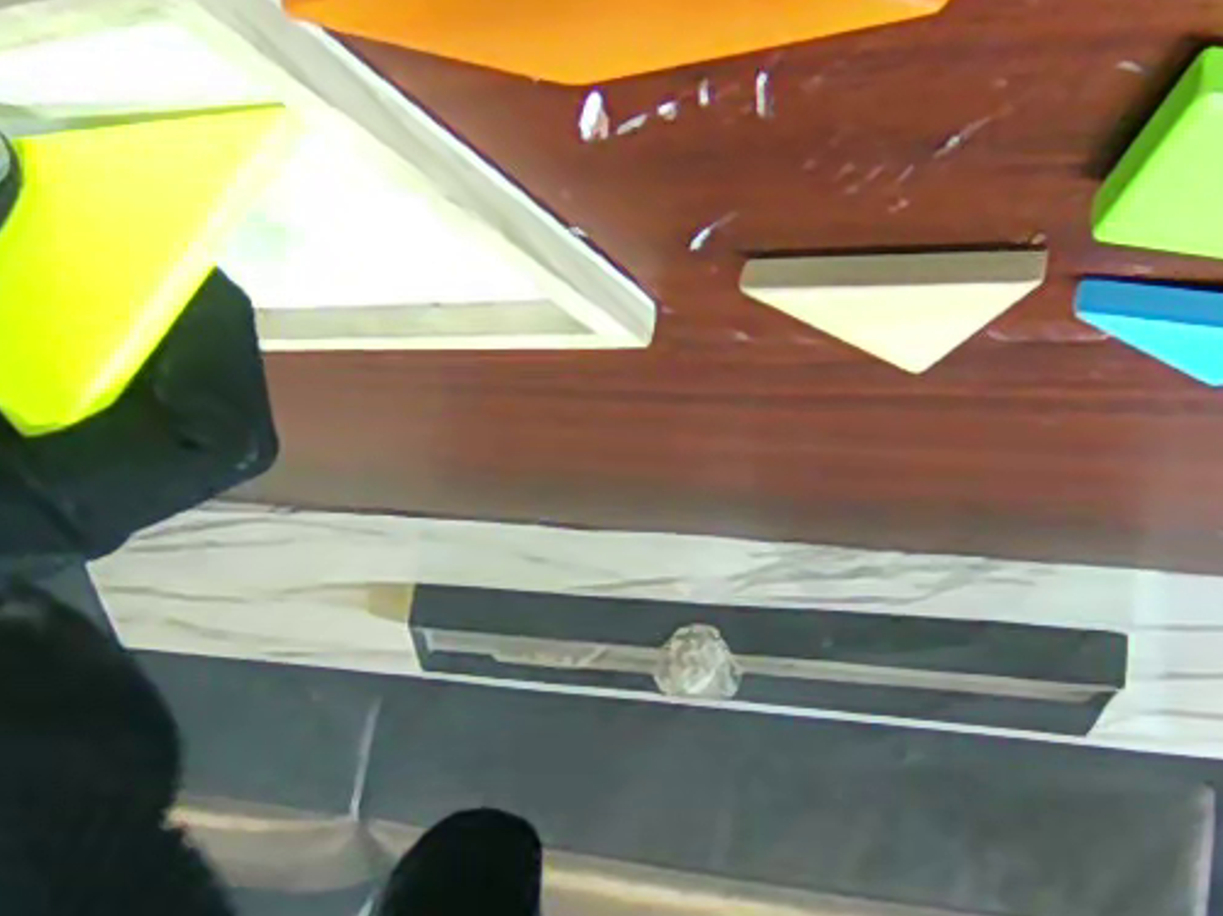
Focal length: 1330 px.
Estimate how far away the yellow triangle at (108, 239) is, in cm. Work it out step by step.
Actual size ≈ 4.0 cm
Opposite edges: (22, 180), (191, 296)
Size in pixels = sqrt((191 - 22)^2 + (296 - 180)^2) = 205 px
Distance = focal length * actual size / size in pixels = 1330 * 4.0 / 205 = 26.0 cm
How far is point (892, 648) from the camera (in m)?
0.617
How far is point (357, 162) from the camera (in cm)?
24.9
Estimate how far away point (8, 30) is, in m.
0.216
